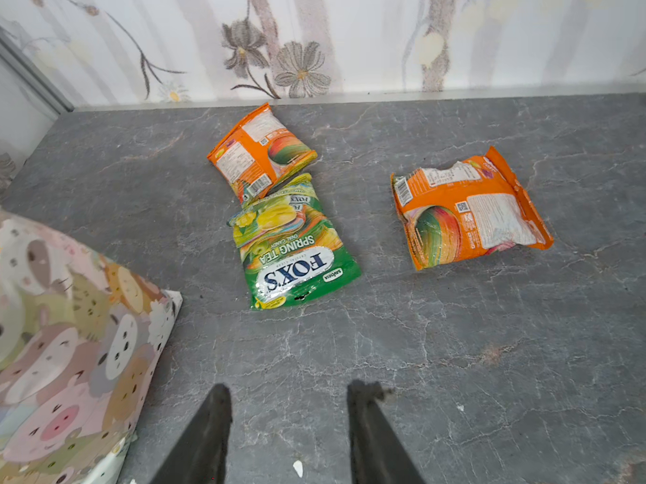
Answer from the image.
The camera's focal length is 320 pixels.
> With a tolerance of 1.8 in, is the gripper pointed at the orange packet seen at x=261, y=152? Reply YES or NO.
NO
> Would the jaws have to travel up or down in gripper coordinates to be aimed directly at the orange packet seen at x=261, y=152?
The gripper should go down.
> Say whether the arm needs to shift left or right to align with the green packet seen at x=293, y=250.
Confirmed: right.
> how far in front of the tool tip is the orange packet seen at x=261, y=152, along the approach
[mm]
409 mm in the pointing direction.
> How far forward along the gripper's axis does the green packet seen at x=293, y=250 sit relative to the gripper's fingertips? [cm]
26.8 cm more.
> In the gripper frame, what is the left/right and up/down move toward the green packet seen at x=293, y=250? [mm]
The gripper should go 12 mm to the right and 119 mm down.
